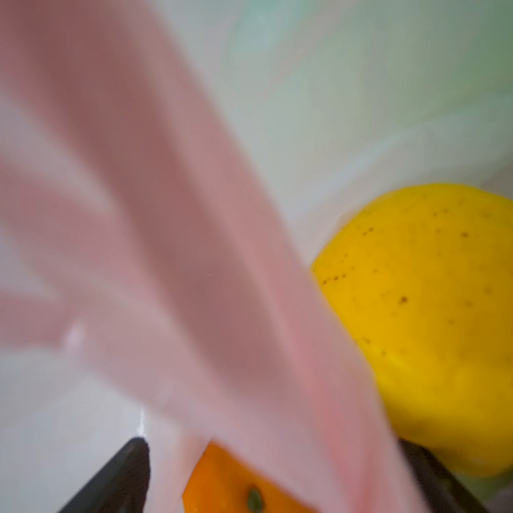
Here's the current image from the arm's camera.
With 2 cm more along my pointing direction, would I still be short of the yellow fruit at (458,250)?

no

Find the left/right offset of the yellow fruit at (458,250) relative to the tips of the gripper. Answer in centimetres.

4.7 cm right

